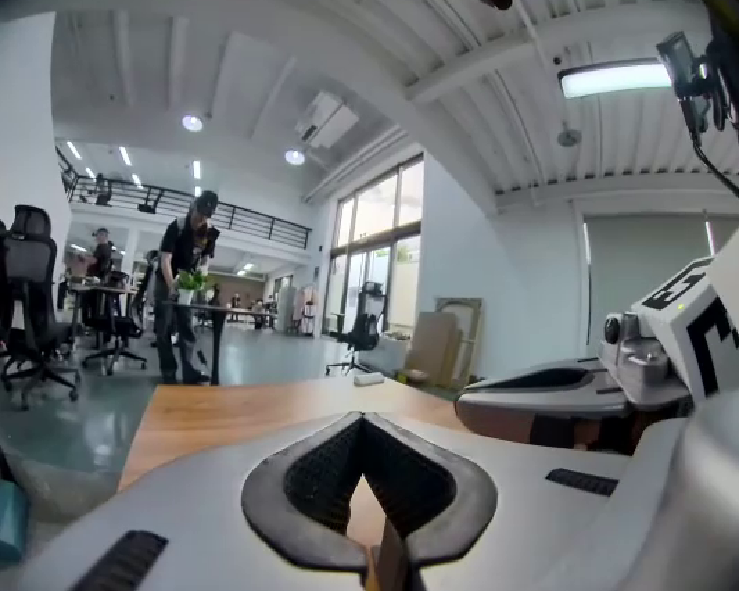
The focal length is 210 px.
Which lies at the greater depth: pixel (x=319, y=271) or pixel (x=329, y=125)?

Pixel (x=319, y=271).

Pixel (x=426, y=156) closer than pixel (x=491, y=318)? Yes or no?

No.

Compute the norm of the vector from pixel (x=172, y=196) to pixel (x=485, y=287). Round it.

7.3 m.

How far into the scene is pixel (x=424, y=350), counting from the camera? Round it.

2.8 m.

